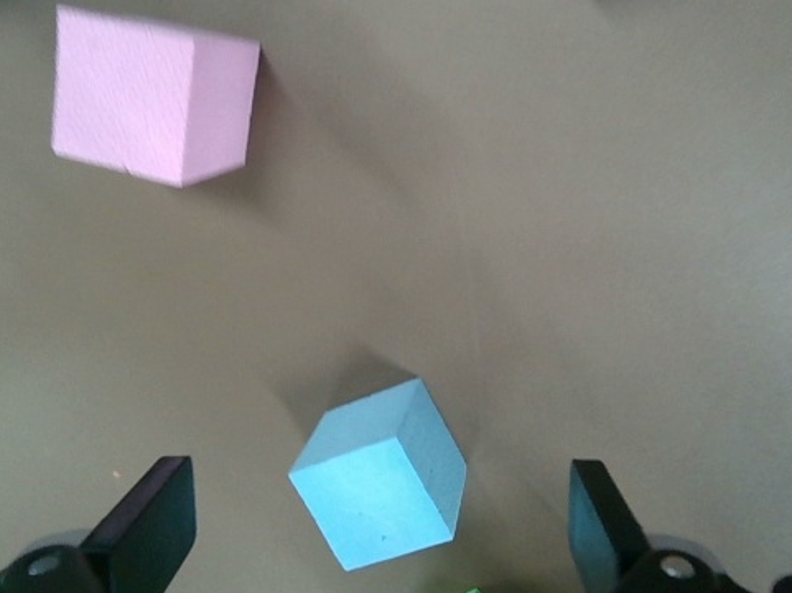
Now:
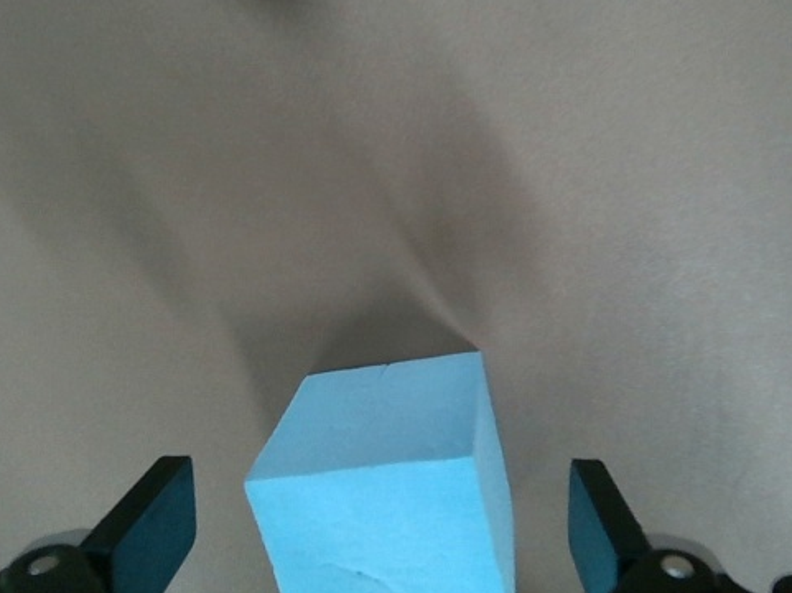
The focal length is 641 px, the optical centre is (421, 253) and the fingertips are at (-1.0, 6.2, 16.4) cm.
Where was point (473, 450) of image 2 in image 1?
[399, 434]
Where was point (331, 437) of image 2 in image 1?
[333, 442]
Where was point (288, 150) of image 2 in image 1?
[282, 286]
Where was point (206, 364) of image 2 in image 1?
[266, 417]
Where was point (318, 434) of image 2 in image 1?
[326, 442]
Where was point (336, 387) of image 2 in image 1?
[340, 415]
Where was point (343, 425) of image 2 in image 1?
[339, 434]
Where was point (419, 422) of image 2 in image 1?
[377, 425]
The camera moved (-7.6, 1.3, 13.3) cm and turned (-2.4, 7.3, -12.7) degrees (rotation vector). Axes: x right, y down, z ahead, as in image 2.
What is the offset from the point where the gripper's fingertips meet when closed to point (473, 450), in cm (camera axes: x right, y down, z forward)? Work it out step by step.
Same point in image 1: (399, 434)
Lens distortion: small
With the camera's turn undone = (399, 434) rotated by (2.4, -7.3, 12.7) degrees = (281, 390)
Disparity in x = 281 - 473 = -192 px
Pixels from centre = 281 - 421 = -140 px
Depth = (focal length * move right - pixels from centre * move ahead) / disparity = (641 * (-7.6) - (-140) * 13.3) / (-192) = (-4871.6 - (-1862)) / (-192) = -3009.6 / (-192) = 15.7 cm
Right of the camera = (x - centre x) * depth / focal length = (473 - 421) * 15.7 / 641 = 1.3 cm
Down from the camera = (y - centre y) * depth / focal length = (450 - 253) * 15.7 / 641 = 4.8 cm
Offset = (right, down, depth) - fingertips = (1.3, 4.8, 15.7) - (-1.0, 6.2, 16.4) = (2.3, -1.4, -0.7) cm
Would closing now pinch that exact spot? maybe
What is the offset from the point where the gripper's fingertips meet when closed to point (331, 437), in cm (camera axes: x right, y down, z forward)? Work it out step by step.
Same point in image 1: (333, 442)
Lens distortion: small
With the camera's turn undone = (333, 442) rotated by (2.4, -7.3, 12.7) degrees = (212, 385)
Disparity in x = 212 - 331 = -119 px
Pixels from centre = 212 - 421 = -209 px
Depth = (focal length * move right - pixels from centre * move ahead) / disparity = (641 * (-7.6) - (-209) * 13.3) / (-119) = (-4871.6 - (-2779.7)) / (-119) = -2091.9 / (-119) = 17.6 cm
Right of the camera = (x - centre x) * depth / focal length = (331 - 421) * 17.6 / 641 = -2.5 cm
Down from the camera = (y - centre y) * depth / focal length = (437 - 253) * 17.6 / 641 = 5.1 cm
Offset = (right, down, depth) - fingertips = (-2.5, 5.1, 17.6) - (-1.0, 6.2, 16.4) = (-1.5, -1.1, 1.2) cm
Would closing now pinch that exact spot? maybe
